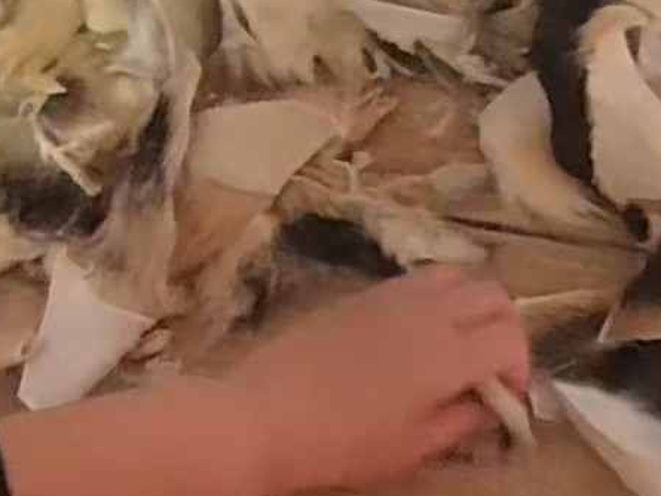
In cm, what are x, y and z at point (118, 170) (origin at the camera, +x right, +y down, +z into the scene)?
(-10.3, -3.7, 45.2)

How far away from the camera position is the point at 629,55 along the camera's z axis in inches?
17.05

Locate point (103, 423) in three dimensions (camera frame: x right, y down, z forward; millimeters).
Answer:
(-85, 67, 346)

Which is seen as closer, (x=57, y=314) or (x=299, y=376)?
(x=299, y=376)

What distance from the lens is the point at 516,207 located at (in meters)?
0.477

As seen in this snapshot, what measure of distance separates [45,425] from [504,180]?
263mm

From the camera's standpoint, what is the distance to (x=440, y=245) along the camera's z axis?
17.45 inches

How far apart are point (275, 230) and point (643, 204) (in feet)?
0.613

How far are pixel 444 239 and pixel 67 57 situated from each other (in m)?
0.207

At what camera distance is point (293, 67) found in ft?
1.566

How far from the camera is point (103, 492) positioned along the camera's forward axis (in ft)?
1.083

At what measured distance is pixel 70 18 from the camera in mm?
454

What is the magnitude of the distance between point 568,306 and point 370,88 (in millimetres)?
163

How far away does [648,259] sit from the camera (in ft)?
1.396

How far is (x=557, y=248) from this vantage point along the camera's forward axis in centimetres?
47.0

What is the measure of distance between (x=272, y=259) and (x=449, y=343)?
0.106 meters

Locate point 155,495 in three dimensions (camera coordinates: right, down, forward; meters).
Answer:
(-0.065, 0.094, 0.341)

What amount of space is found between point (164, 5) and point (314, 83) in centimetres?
8.8

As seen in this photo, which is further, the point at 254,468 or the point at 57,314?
the point at 57,314

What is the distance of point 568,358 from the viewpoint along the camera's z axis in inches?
17.52
